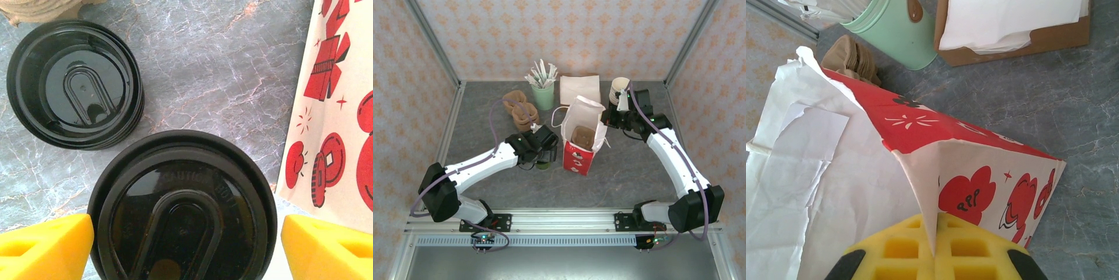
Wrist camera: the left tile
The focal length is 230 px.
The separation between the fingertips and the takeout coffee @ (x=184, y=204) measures 0.009 meters.
